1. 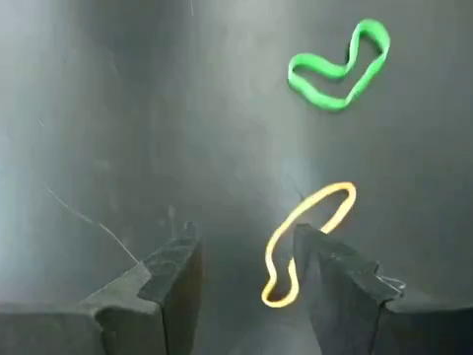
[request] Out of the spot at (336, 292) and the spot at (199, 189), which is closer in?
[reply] The spot at (336, 292)
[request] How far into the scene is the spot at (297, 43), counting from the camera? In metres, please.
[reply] 0.202 m
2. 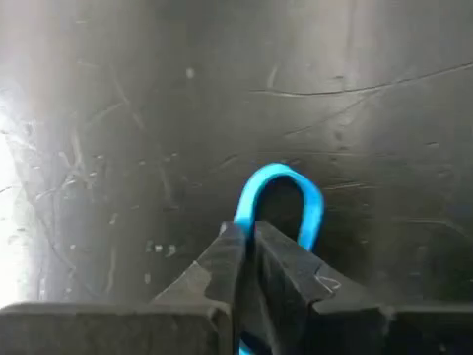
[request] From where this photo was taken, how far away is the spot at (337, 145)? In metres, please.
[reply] 0.095 m
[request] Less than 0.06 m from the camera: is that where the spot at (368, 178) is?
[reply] No
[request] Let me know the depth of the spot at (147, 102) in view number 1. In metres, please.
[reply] 0.202 m
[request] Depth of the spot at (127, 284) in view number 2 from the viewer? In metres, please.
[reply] 0.110 m
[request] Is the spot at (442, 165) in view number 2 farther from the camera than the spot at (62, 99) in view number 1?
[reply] No
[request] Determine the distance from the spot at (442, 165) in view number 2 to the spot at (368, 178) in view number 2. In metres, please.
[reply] 0.020 m
